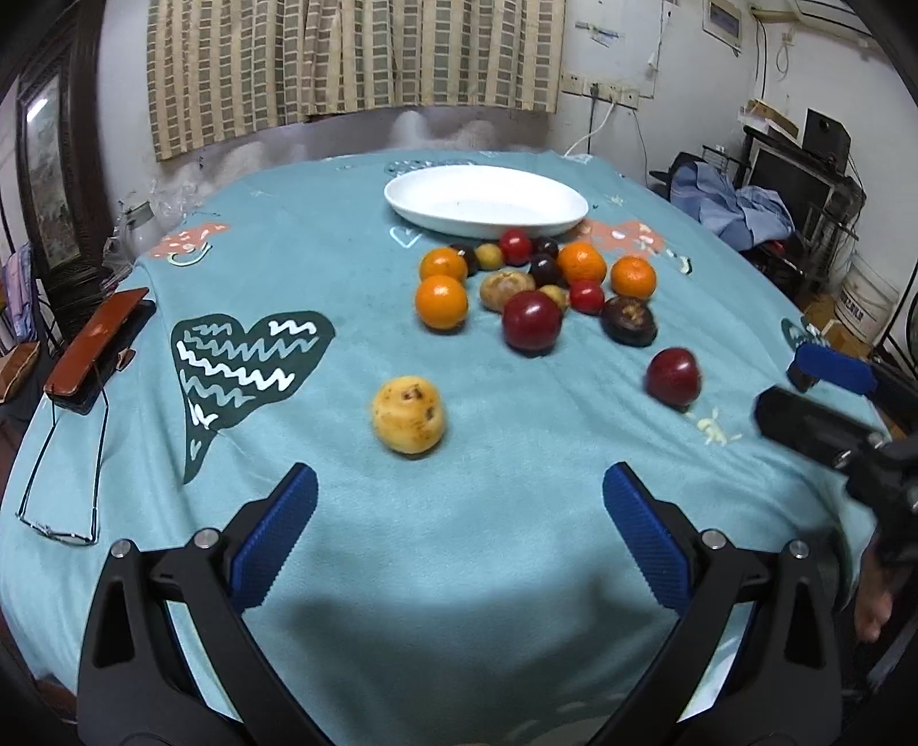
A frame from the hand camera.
how wide would u say the yellow spotted fruit is
Around 37 mm.

What's the distance between the yellow spotted fruit @ column 409, row 415 and the lone red plum @ column 675, row 379?
Around 160 mm.

What's the camera's distance to the white oval plate?
Around 449 mm.

I'd like to know which is nearer the camera: the lone red plum or the yellow spotted fruit.
The yellow spotted fruit.

